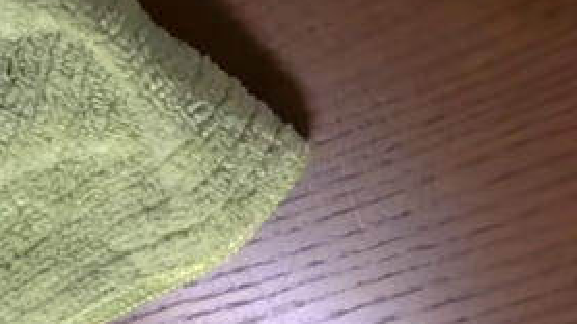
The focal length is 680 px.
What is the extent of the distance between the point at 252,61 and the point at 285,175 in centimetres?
3.0

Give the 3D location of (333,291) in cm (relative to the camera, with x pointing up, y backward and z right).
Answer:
(-3.4, -18.0, 1.1)

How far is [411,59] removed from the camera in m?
0.158

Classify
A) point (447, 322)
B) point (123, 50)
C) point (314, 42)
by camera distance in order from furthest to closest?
1. point (447, 322)
2. point (314, 42)
3. point (123, 50)

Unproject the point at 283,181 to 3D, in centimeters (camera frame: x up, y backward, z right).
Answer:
(-0.4, -15.0, -0.2)

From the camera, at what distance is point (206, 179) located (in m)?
0.144

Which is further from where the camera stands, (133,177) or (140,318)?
(140,318)

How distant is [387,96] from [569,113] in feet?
0.130

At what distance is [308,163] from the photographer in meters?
0.167

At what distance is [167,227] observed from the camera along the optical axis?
0.156 meters

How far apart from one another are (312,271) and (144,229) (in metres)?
0.046

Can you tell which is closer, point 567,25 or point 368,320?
point 567,25

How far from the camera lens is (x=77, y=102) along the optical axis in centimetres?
14.5

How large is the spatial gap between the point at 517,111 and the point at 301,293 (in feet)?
0.227

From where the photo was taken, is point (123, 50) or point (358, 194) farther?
point (358, 194)

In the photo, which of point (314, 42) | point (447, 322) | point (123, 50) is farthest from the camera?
point (447, 322)

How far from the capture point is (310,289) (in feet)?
0.590

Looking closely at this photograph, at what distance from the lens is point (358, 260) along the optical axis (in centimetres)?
17.6

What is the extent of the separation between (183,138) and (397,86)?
0.170 ft

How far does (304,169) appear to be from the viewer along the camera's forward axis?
0.168 metres

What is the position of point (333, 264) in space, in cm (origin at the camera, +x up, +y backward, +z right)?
(-2.7, -17.7, 1.1)

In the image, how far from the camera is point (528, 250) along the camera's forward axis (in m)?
0.171

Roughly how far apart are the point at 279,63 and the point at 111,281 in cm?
7.1
